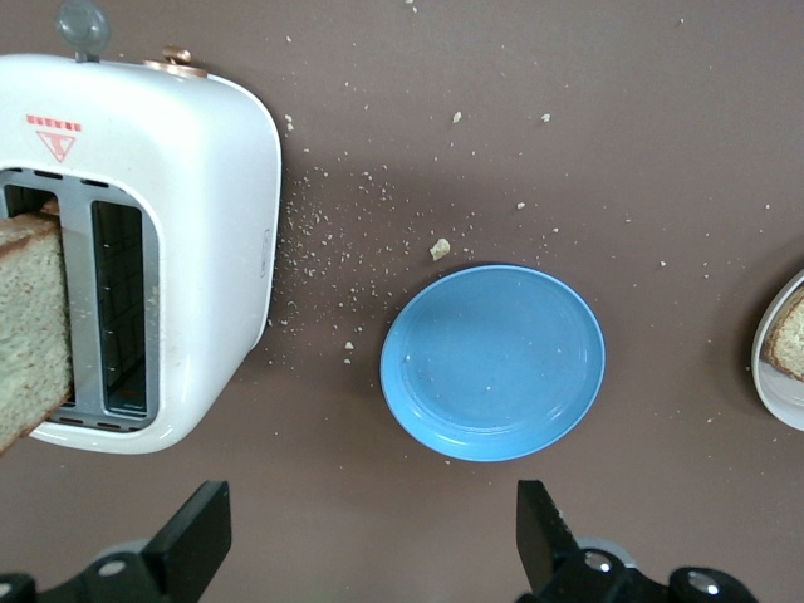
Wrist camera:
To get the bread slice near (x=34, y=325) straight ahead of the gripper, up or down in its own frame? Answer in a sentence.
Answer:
In the gripper's frame, pointing straight at the bread slice near (x=34, y=325) requires the gripper to move up.
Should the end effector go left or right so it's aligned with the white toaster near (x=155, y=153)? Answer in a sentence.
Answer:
With respect to the fingers, the white toaster is located on the left.
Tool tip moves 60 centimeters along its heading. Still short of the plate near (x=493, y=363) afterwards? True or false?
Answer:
False
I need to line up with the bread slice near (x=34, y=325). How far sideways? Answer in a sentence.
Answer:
In the left-right direction, the bread slice near (x=34, y=325) is displaced from the claw by 17.8 centimeters left.
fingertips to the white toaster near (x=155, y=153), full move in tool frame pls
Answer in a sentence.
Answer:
The TCP reaches the white toaster near (x=155, y=153) after a tool-frame translation of 10.9 centimeters left, 12.8 centimeters up and 7.6 centimeters forward.
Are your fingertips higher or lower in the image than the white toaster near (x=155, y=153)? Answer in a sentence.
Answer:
The fingertips are lower in the image.
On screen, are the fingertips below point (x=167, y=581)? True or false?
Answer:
False.
